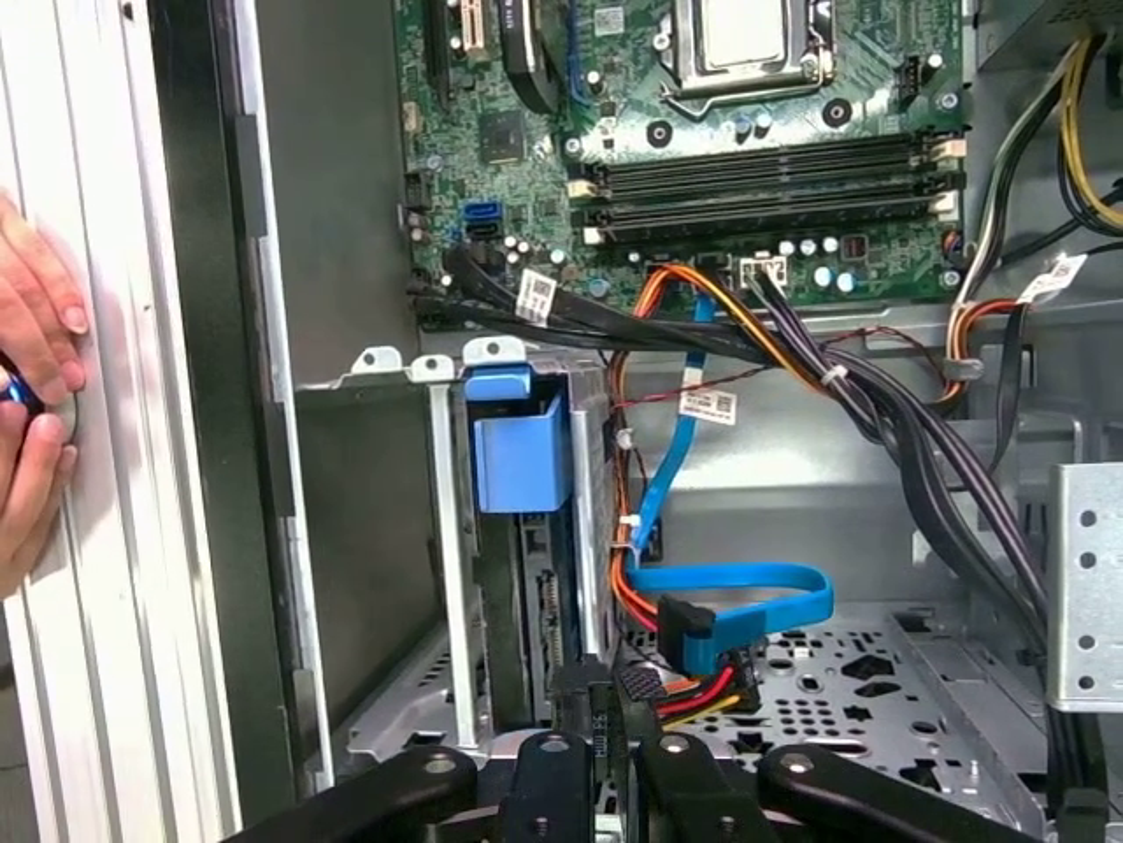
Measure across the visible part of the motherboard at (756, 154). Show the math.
Physical size ≈ 24.0 cm
Endpoints: (406, 154), (962, 154)
Size in pixels = 962 - 406 = 556 px
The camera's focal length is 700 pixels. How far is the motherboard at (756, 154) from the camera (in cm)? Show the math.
Distance from the camera = focal length × physical size / size in pixels = 700 × 24.0 / 556 = 30.2 cm
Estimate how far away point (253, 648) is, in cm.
19.3
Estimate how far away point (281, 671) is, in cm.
19.3
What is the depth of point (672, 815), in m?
0.091
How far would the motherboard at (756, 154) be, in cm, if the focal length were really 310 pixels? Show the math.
Distance from the camera = focal length × physical size / size in pixels = 310 × 24.0 / 556 = 13.4 cm
